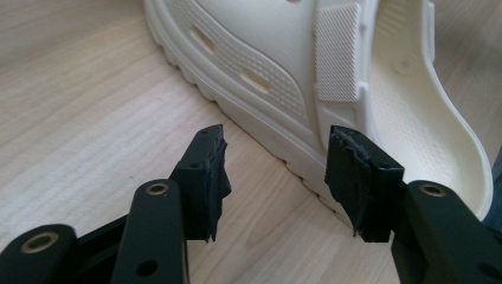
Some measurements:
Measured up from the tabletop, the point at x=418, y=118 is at 0.036 m.
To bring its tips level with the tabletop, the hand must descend 0.053 m.
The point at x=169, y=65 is 0.000 m above the tabletop.
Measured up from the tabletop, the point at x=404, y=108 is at 0.032 m.
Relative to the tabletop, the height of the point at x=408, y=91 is 0.039 m.
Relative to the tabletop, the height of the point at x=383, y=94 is 0.026 m.
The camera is 0.151 m above the tabletop.
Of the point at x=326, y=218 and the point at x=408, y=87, the point at x=408, y=87 is higher.
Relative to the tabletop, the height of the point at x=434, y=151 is 0.035 m.
